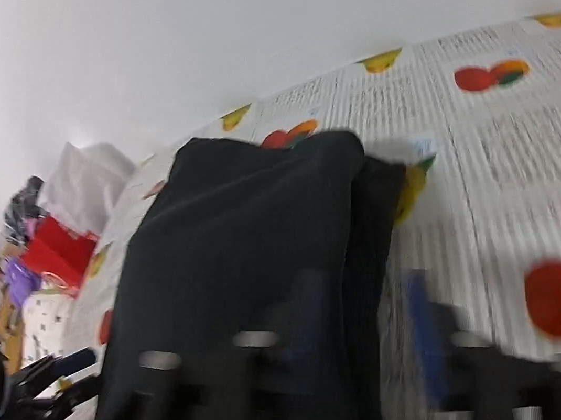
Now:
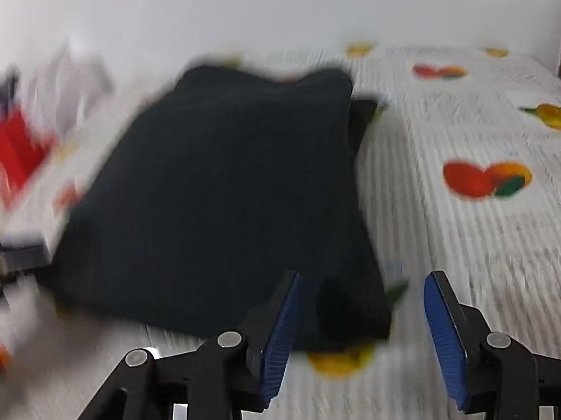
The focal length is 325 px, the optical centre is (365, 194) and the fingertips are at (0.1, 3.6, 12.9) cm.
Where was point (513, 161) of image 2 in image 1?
out of view
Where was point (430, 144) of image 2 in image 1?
[503, 234]
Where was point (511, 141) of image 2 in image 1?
out of view
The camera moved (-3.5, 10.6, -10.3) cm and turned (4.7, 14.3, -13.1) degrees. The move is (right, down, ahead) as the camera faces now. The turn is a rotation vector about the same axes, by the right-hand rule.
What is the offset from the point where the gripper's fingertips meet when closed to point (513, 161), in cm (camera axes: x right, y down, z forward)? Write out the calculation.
In image 1: out of view, so can't triangulate
Depth by eye ≈ 28.8 cm
Right of the camera ≈ 14.3 cm
Down from the camera ≈ -3.3 cm
Offset = (right, down, depth) - fingertips = (14.3, -3.3, 28.8) - (0.1, 3.6, 12.9) = (14.2, -6.9, 15.9) cm
Would the fingertips close on that exact spot? no
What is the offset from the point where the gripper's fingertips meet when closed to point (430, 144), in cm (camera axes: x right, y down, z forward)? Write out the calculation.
In image 1: (503, 234)
Lens distortion: small
Corrected for the turn = (503, 234) rotated by (-4.7, -14.3, 13.1) degrees = (402, 278)
Parallax in y = 278 - 144 = 134 px
Pixels from centre = 278 - 194 = 84 px
Depth = (focal length * move down - pixels from centre * move ahead) / parallax = (325 * 10.6 - 84 * (-10.3)) / 134 = (3445 - (-865.2)) / 134 = 4310.2 / 134 = 32.2 cm
Right of the camera ≈ 6.6 cm
Down from the camera ≈ -5.1 cm
Offset = (right, down, depth) - fingertips = (6.6, -5.1, 32.2) - (0.1, 3.6, 12.9) = (6.5, -8.7, 19.3) cm
Would the fingertips close on that exact spot? no
